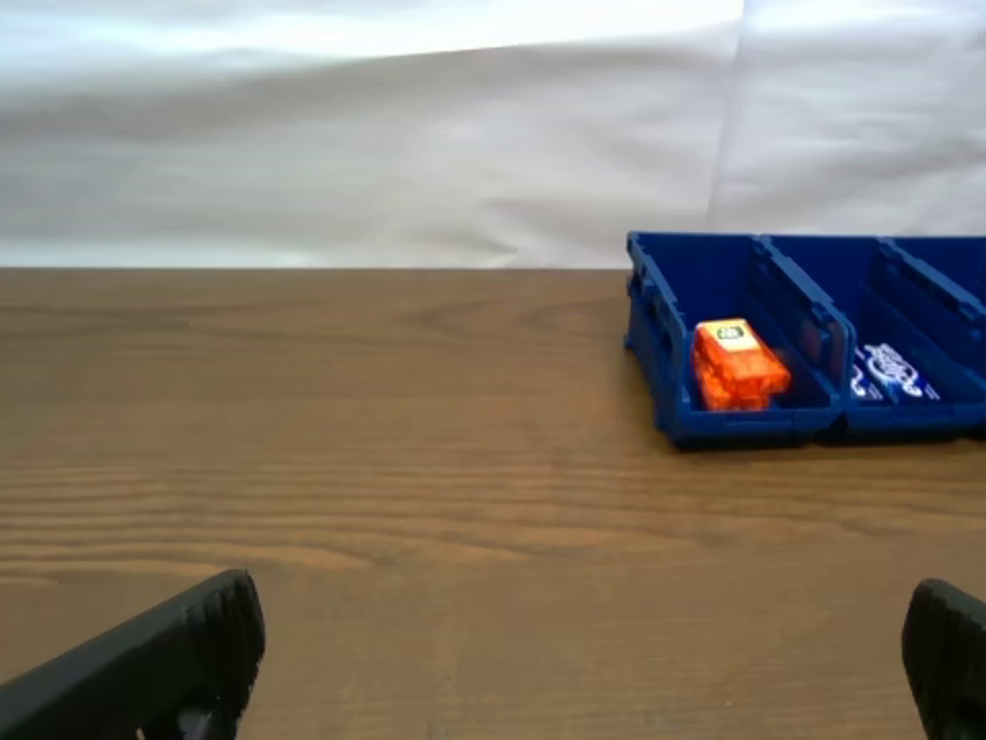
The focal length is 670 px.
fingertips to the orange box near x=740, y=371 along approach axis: 29 cm
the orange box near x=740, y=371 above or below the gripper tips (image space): above
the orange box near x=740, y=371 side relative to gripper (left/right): right
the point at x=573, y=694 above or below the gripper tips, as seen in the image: below
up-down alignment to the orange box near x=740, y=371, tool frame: down: 10 cm
